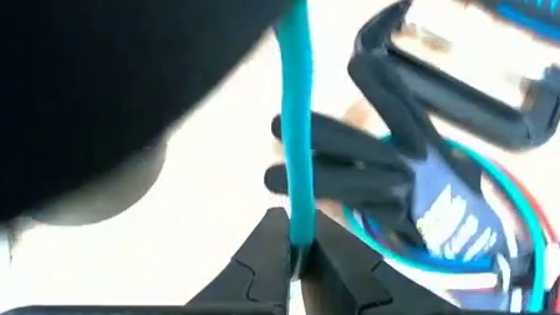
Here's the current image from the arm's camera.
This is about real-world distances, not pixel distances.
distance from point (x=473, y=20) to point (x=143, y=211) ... 30.7 centimetres
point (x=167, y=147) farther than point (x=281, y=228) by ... 16.5 centimetres
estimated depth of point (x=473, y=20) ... 35.1 centimetres
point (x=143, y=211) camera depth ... 23.2 centimetres
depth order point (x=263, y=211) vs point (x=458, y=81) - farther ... point (x=458, y=81)
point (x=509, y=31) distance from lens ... 35.0 centimetres
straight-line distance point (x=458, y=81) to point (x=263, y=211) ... 16.8 centimetres
